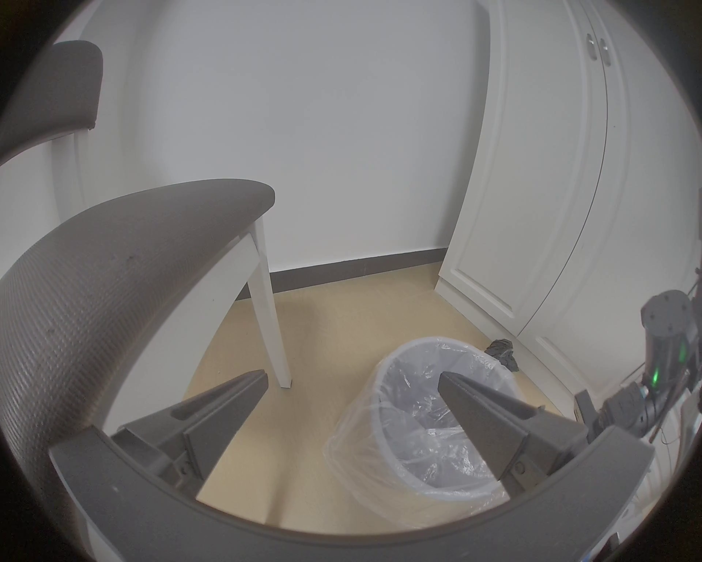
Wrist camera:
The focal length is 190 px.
* **depth separation the point at (197, 228) to the point at (298, 168):** 421 mm
* **depth separation the point at (230, 274) to the point at (419, 312):** 544 mm
* **depth separation the point at (207, 151) to the point at (525, 272):** 90 mm
* **the point at (496, 157) distance from viewpoint:** 437 mm
* **straight-line distance the point at (419, 312) to the point at (207, 151):** 855 mm
